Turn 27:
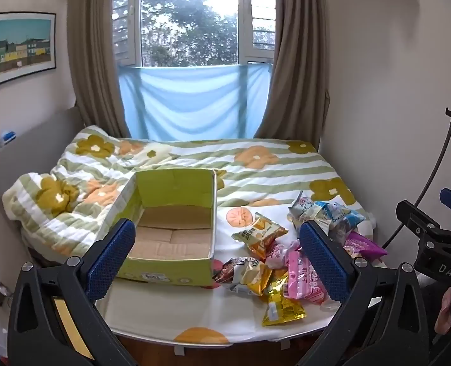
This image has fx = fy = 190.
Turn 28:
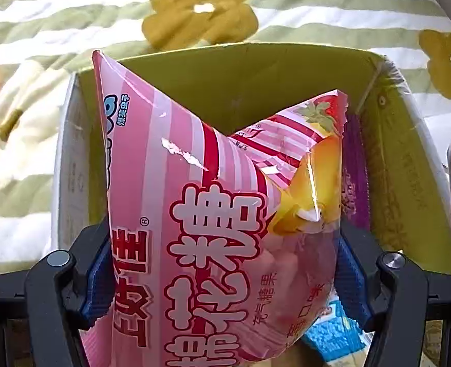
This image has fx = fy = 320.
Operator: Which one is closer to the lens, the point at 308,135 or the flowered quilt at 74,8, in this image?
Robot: the point at 308,135
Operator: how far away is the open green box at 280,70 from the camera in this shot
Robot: About 22.9cm from the camera.
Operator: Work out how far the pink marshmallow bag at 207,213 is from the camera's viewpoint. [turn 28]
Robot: Depth: 8.6cm.
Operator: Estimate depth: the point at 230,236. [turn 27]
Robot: 51.8cm, roughly.
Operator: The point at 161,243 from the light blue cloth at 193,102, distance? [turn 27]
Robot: Roughly 127.5cm in a straight line.
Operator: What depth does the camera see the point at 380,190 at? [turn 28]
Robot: It's roughly 26.0cm from the lens.
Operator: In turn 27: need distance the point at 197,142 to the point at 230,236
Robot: Around 99.9cm, point to point.
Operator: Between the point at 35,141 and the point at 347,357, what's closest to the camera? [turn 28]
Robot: Should be the point at 347,357.
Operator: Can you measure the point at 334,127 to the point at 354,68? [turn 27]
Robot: About 48.0cm, straight-line.
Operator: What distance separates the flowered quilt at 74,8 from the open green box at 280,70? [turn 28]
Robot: The distance is about 59.2cm.
